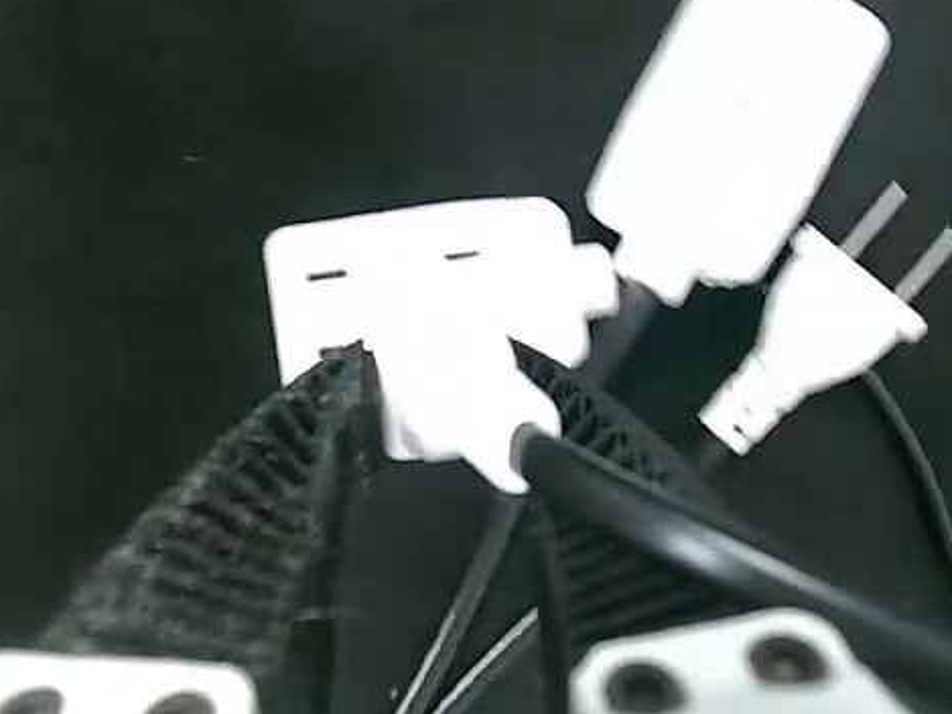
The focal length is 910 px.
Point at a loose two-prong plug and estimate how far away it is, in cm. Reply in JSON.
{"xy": [835, 311], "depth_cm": 14.8}
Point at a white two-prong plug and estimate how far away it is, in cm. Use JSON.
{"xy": [449, 380], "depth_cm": 12.2}
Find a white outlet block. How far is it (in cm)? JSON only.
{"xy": [406, 268], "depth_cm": 13.4}
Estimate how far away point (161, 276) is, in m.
0.15
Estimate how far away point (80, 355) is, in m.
0.16
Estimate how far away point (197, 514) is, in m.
0.10
